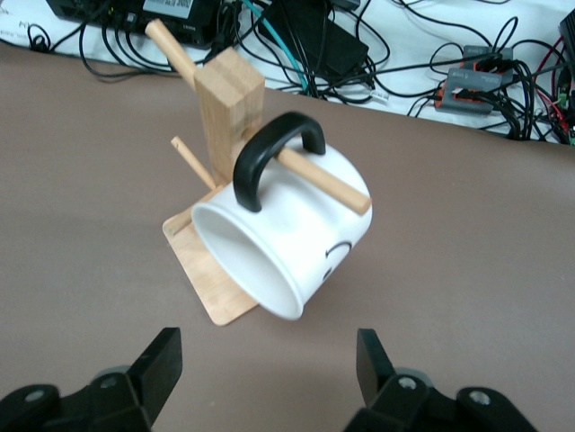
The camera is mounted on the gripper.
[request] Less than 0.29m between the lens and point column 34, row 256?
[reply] no
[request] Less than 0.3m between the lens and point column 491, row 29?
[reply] no
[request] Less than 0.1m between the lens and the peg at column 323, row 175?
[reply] no
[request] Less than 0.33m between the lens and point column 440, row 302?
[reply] no
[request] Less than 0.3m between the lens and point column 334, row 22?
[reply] no
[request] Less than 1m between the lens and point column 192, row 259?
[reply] yes
